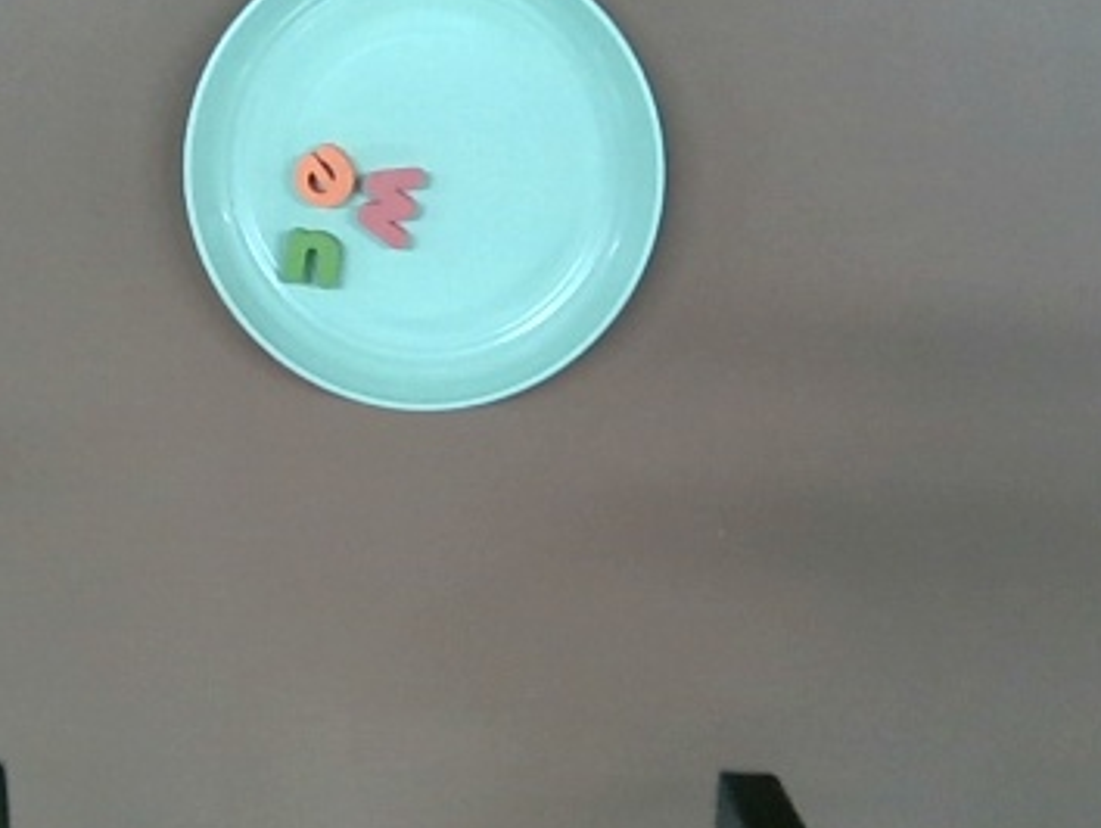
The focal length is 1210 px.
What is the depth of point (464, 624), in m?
0.58
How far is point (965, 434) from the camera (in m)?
0.55
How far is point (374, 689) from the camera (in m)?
0.59
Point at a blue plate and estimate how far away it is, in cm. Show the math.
Position in the image: (433, 51)
Edges: (185, 171), (664, 171)
Apparent size = 664 - 185 = 479 px
Real size ≈ 19.8 cm
Distance = focal length · real size / apparent size = 1210 · 19.8 / 479 = 50.0 cm
